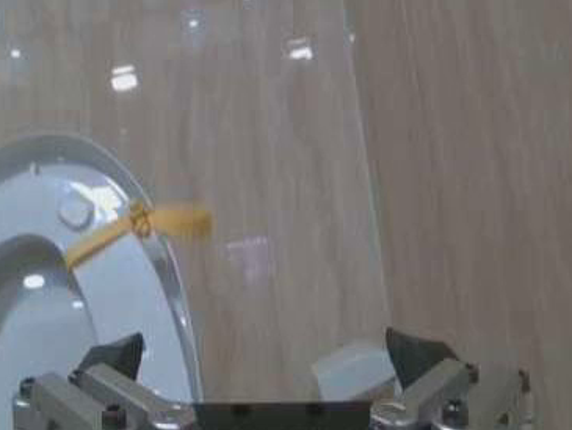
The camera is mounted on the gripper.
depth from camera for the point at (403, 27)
64.1 cm
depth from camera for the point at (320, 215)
83.7 cm
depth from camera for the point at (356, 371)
70.1 cm
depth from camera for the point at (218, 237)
81.5 cm
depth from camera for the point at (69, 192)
51.8 cm
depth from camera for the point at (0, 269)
49.8 cm
